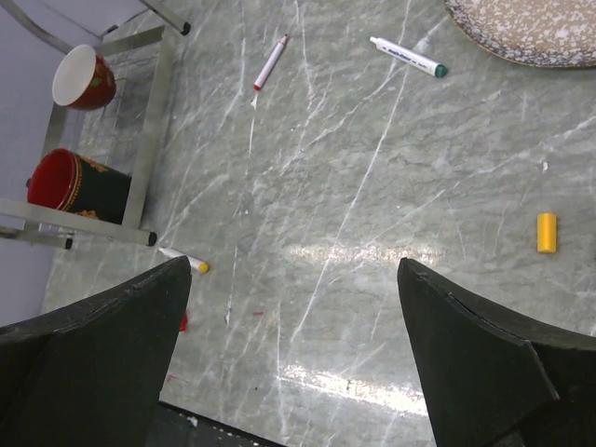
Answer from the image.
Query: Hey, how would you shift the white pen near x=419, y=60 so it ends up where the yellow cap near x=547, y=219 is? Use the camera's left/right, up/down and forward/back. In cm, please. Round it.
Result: 7 centimetres to the right, 17 centimetres down, 9 centimetres back
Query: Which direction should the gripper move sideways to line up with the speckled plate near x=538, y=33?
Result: right
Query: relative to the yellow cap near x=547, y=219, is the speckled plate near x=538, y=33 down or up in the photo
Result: up
